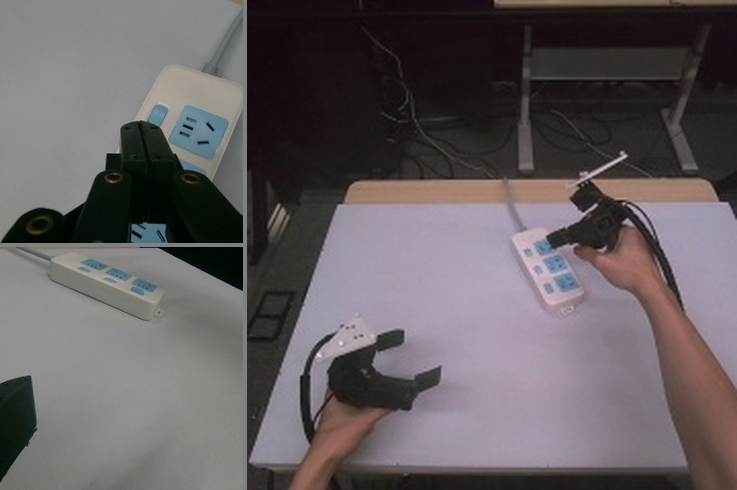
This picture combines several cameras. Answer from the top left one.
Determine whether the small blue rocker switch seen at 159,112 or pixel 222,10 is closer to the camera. The small blue rocker switch seen at 159,112 is nearer the lens.
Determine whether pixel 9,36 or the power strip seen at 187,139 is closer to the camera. The power strip seen at 187,139 is nearer the lens.
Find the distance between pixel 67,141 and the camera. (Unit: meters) About 0.223 meters from the camera.
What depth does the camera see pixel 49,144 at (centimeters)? Somewhere near 22.6 centimeters.
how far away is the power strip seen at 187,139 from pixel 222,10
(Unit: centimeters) Estimated: 15.9 centimeters.
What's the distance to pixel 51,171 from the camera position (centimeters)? About 21.5 centimeters.
